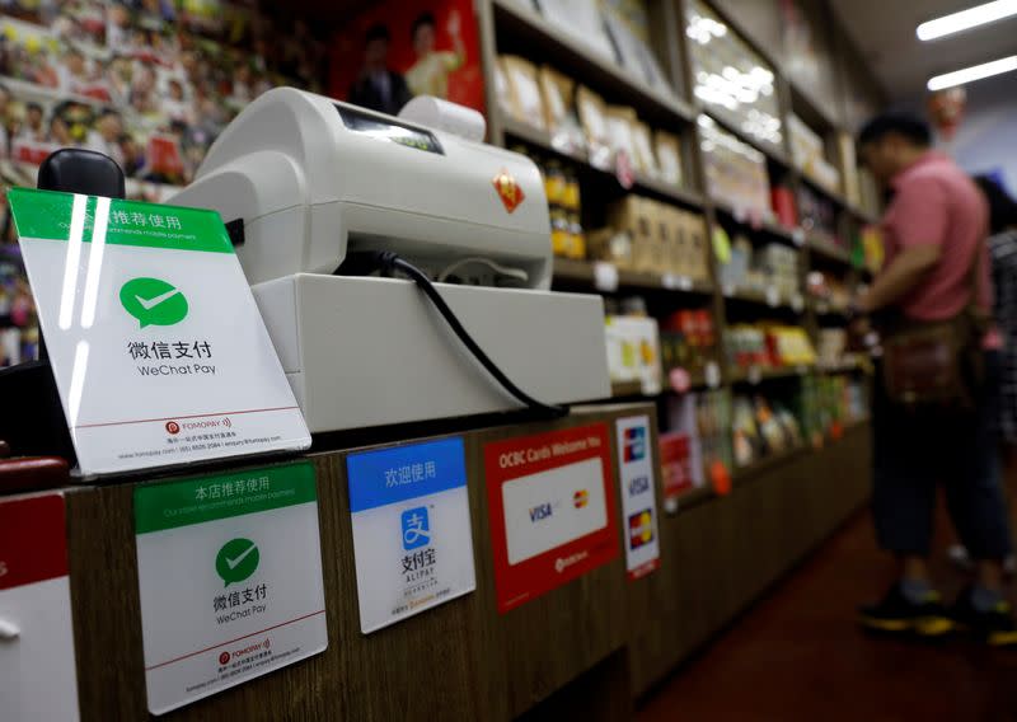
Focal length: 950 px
Question: Distance of the product box on shelf @ (633,351) from the lens? Report lengths in inches.
Answer: 69.2 inches

Question: Depth-wise, the spot at pixel (364,56) or the spot at pixel (374,193): which comes first?
Answer: the spot at pixel (374,193)

Question: What's the distance to the black cable from the camera position? Report lengths in inches.
Answer: 34.8 inches

Question: Of the spot at pixel (384,332) and the spot at pixel (223,585), which lies nearer to the camera?
Answer: the spot at pixel (223,585)

